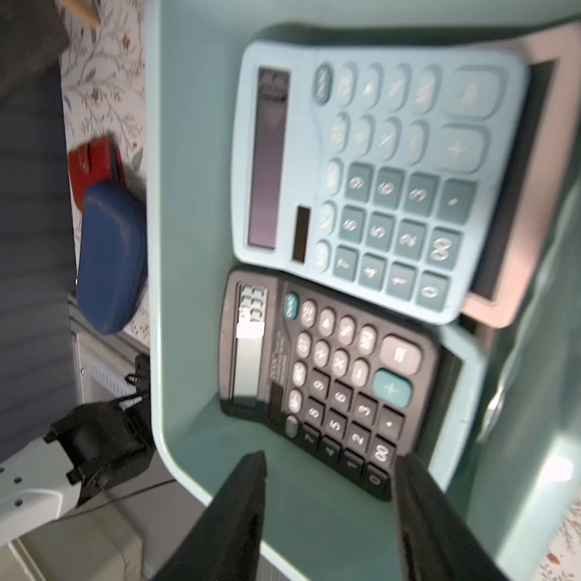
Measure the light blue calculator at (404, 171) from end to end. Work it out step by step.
Physical size: about 14.9 cm
Endpoints: (234, 133), (498, 193)
Apparent size = sqrt((498 - 234)^2 + (193 - 133)^2) = 271 px
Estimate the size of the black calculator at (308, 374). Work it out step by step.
Physical size: about 14.8 cm
Endpoints: (220, 338), (422, 421)
Apparent size = sqrt((422 - 220)^2 + (421 - 338)^2) = 218 px
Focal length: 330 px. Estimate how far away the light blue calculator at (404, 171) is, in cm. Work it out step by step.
Distance = focal length * physical size / apparent size = 330 * 14.9 / 271 = 18.1 cm
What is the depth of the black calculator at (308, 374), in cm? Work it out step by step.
Distance = focal length * physical size / apparent size = 330 * 14.8 / 218 = 22.4 cm
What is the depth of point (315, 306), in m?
0.209
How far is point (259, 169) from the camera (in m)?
0.200
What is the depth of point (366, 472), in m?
0.214
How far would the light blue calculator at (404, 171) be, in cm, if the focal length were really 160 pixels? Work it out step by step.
Distance = focal length * physical size / apparent size = 160 * 14.9 / 271 = 8.8 cm
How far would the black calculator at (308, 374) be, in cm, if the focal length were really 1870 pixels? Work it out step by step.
Distance = focal length * physical size / apparent size = 1870 * 14.8 / 218 = 127.0 cm
